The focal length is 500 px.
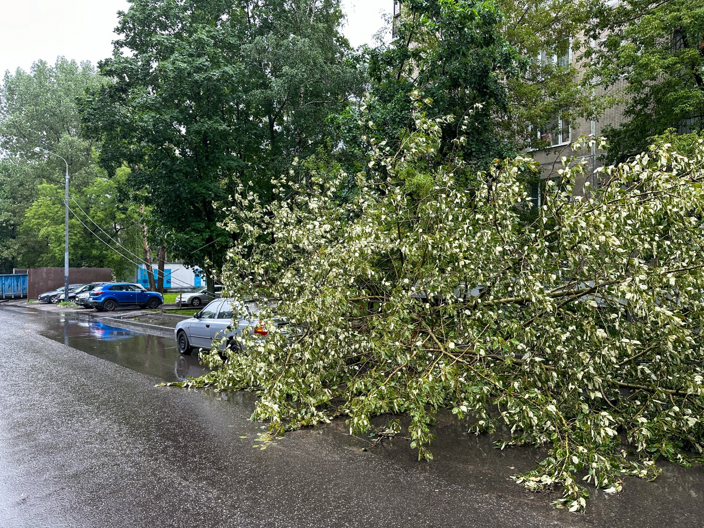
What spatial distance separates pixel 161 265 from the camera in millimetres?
38719

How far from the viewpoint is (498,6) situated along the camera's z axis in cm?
1445

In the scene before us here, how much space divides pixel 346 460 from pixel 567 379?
2790 mm

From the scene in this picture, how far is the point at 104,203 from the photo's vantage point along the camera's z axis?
133ft

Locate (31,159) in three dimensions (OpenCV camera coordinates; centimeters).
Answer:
(-3271, -1069, 5125)

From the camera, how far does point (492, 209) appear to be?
682 centimetres

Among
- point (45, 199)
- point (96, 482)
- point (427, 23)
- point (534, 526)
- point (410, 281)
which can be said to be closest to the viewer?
point (534, 526)

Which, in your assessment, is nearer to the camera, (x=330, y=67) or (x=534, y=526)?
(x=534, y=526)

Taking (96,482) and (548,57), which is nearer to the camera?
(96,482)

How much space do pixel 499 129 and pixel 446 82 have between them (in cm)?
457

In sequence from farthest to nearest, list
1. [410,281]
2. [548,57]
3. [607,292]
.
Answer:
1. [548,57]
2. [410,281]
3. [607,292]

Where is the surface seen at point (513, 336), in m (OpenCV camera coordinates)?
(2.00, 0.90, 6.23)

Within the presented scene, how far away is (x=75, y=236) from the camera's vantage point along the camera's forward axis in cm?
3988

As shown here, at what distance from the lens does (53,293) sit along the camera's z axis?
124 feet

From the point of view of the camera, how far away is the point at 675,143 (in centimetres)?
1130

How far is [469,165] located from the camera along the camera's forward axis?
13523 millimetres

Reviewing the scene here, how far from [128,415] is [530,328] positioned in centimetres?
584

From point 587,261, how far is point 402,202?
2.72 m

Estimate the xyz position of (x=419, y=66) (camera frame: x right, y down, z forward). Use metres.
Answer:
(1.97, -5.77, 14.68)

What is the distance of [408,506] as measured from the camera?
4.50 meters

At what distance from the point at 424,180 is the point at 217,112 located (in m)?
12.1

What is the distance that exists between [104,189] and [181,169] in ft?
84.9

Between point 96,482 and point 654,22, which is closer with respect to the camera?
point 96,482
